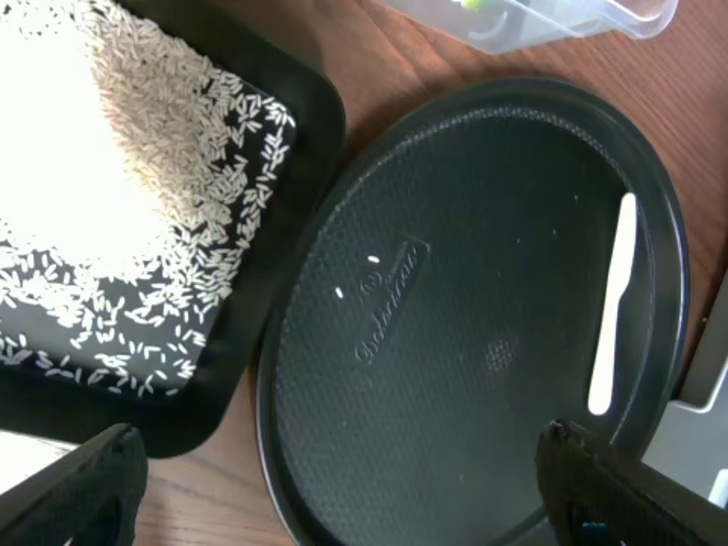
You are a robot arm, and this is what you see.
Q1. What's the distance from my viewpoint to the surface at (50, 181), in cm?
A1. About 21.0 centimetres from the camera.

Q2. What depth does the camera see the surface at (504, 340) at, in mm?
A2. It's 351 millimetres away.

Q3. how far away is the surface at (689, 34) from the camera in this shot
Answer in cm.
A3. Somewhere near 38.6 centimetres.

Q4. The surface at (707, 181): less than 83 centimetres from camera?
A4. yes

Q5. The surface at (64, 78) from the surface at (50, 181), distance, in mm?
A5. Straight line: 45 millimetres.

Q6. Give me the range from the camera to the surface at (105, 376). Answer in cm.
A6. Somewhere near 23.5 centimetres.

